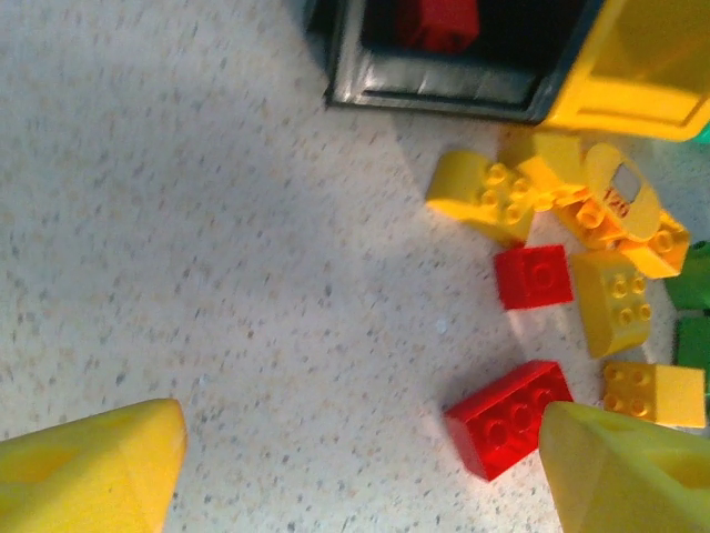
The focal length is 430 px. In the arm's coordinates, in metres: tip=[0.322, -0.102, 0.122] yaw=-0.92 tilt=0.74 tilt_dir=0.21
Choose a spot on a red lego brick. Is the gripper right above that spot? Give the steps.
Red lego brick: pixel (494, 426)
Spot straight below the gripper: (272, 383)
Gap right in the image ≈ 0.103 m
Gap up in the image ≈ -0.021 m
Image right, in the arm's axes = (cos(yaw), sin(yaw)) = (cos(-0.92), sin(-0.92)) = (0.606, -0.796)
Image up, in the arm's axes = (-sin(yaw), cos(yaw)) = (0.796, 0.606)
Move = gap right × image right + gap up × image up = 0.103 × (0.606, -0.796) + (-0.021) × (0.796, 0.606) = (0.046, -0.095) m
Goal = tip + move = (0.322, -0.102) + (0.046, -0.095) = (0.368, -0.197) m
Distance to move = √(0.046² + (-0.095)²) = 0.106 m
Lined up (within 0.02 m)? 0.106 ≥ 0.02, so no
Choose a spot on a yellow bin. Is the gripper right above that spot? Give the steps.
Yellow bin: pixel (651, 61)
Spot straight below the gripper: (272, 383)
Gap right in the image ≈ 0.236 m
Gap up in the image ≈ 0.202 m
Image right, in the arm's axes = (cos(yaw), sin(yaw)) = (cos(-0.92), sin(-0.92)) = (0.606, -0.796)
Image up, in the arm's axes = (-sin(yaw), cos(yaw)) = (0.796, 0.606)
Move = gap right × image right + gap up × image up = 0.236 × (0.606, -0.796) + 0.202 × (0.796, 0.606) = (0.304, -0.065) m
Goal = tip + move = (0.322, -0.102) + (0.304, -0.065) = (0.626, -0.167) m
Distance to move = √(0.304² + (-0.065)²) = 0.311 m
Lined up (within 0.02 m)? 0.311 ≥ 0.02, so no
